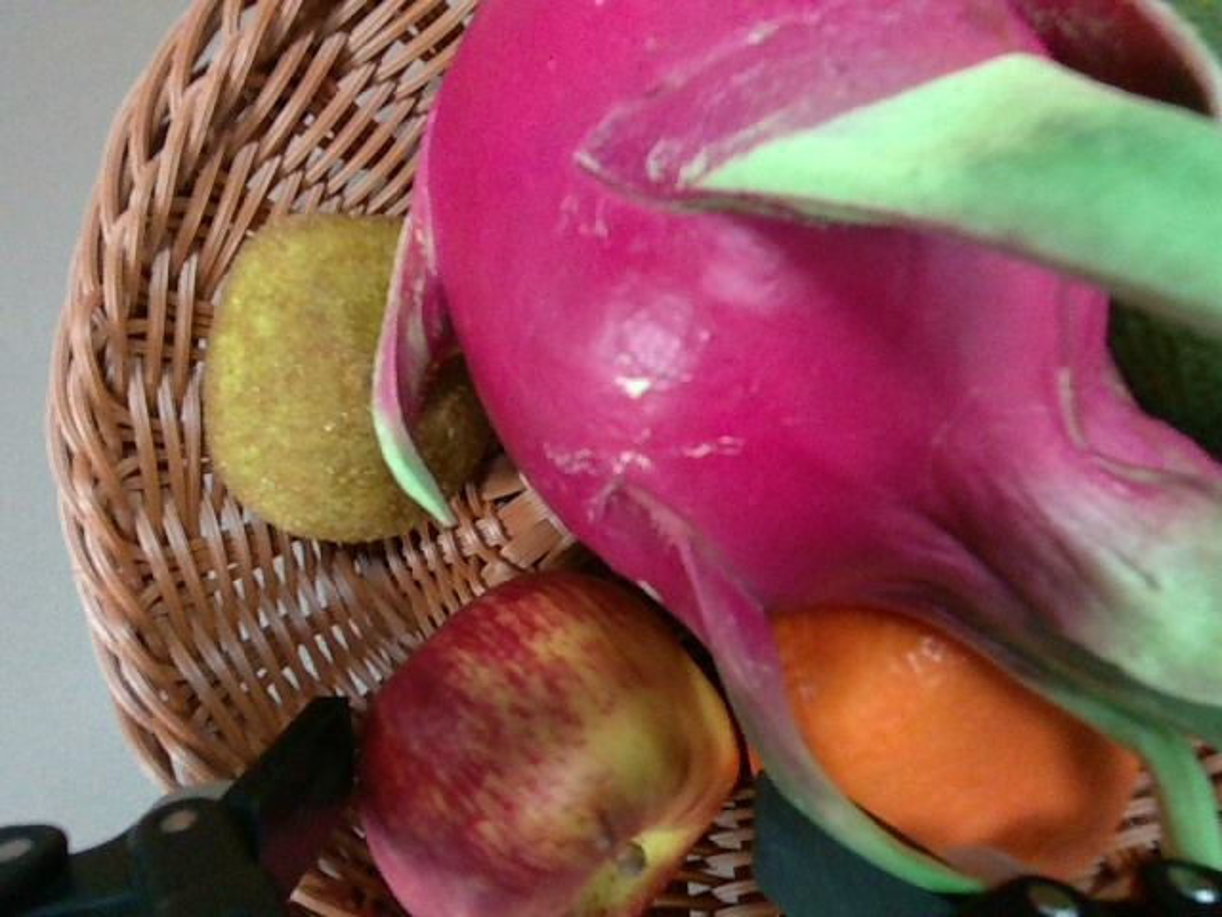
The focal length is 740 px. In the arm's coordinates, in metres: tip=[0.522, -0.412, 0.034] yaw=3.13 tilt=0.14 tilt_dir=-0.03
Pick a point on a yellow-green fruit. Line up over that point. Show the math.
Yellow-green fruit: pixel (294, 449)
Where the gripper would land: (570, 746)
Error right in the picture ≈ -0.045 m
Error up in the picture ≈ 0.068 m
Picture right, in the arm's axes = (cos(yaw), sin(yaw)) = (cos(3.13), sin(3.13)) = (-1.000, 0.012)
Picture up, in the arm's axes = (-sin(yaw), cos(yaw)) = (-0.012, -1.000)
Move = error right · picture right + error up · picture up = -0.045 · (-1.000, 0.012) + 0.068 · (-0.012, -1.000) = (0.044, -0.069) m
New position = tip + move = (0.522, -0.412) + (0.044, -0.069) = (0.566, -0.481) m
Length of the move = √(0.044² + (-0.069)²) = 0.082 m
Lined up to begin with (within 0.02 m)? 0.082 ≥ 0.02, so no
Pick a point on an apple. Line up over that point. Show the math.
Apple: pixel (548, 763)
Where the gripper would land: (570, 746)
Error right in the picture ≈ 0.006 m, ignoring height (the point only appears left of the landing spot because of the viewpoint)
Error up in the picture ≈ 0.018 m, ignoring height (the point only appears below the landing spot because of the viewpoint)
Picture right, in the arm's axes = (cos(yaw), sin(yaw)) = (cos(3.13), sin(3.13)) = (-1.000, 0.012)
Picture up, in the arm's axes = (-sin(yaw), cos(yaw)) = (-0.012, -1.000)
Move = error right · picture right + error up · picture up = 0.006 · (-1.000, 0.012) + 0.018 · (-0.012, -1.000) = (-0.006, -0.018) m
New position = tip + move = (0.522, -0.412) + (-0.006, -0.018) = (0.516, -0.430) m
Length of the move = √((-0.006)² + (-0.018)²) = 0.019 m
Lined up to begin with (within 0.02 m)? 0.019 < 0.02, so yes
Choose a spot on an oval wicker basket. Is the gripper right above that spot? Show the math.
Oval wicker basket: pixel (273, 106)
Where the gripper would land: (570, 746)
Error right in the picture ≈ -0.052 m
Error up in the picture ≈ 0.135 m
Picture right, in the arm's axes = (cos(yaw), sin(yaw)) = (cos(3.13), sin(3.13)) = (-1.000, 0.012)
Picture up, in the arm's axes = (-sin(yaw), cos(yaw)) = (-0.012, -1.000)
Move = error right · picture right + error up · picture up = -0.052 · (-1.000, 0.012) + 0.135 · (-0.012, -1.000) = (0.050, -0.136) m
New position = tip + move = (0.522, -0.412) + (0.050, -0.136) = (0.572, -0.548) m
Length of the move = √(0.050² + (-0.136)²) = 0.145 m
Lined up (within 0.02 m)? 0.145 ≥ 0.02, so no
